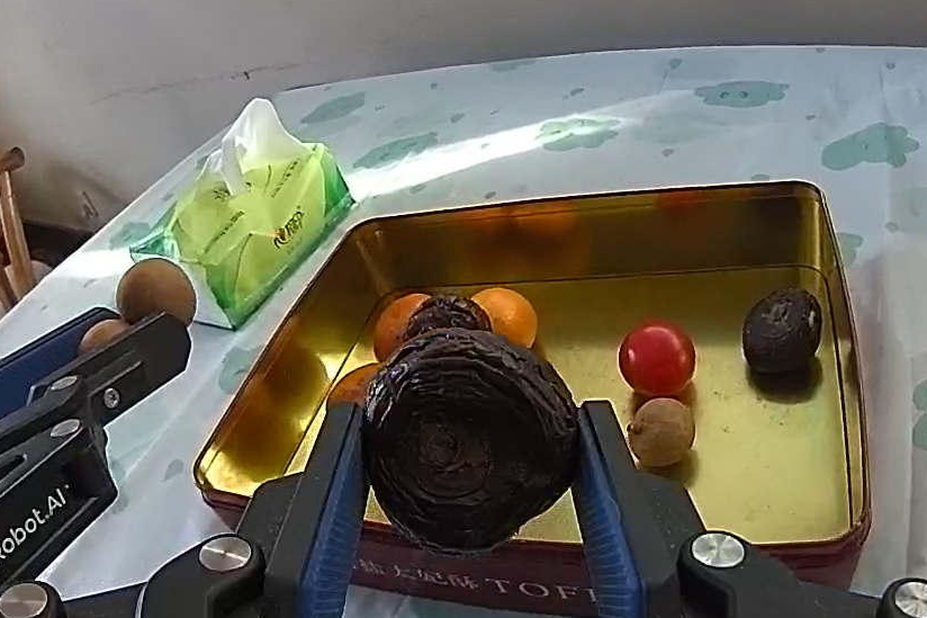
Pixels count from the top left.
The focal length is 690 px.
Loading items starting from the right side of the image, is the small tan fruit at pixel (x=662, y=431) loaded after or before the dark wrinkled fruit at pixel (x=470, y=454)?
before
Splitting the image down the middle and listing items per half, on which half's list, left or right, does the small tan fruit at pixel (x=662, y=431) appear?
right
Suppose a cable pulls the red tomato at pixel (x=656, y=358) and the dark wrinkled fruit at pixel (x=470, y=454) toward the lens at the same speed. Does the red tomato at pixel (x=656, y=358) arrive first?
no
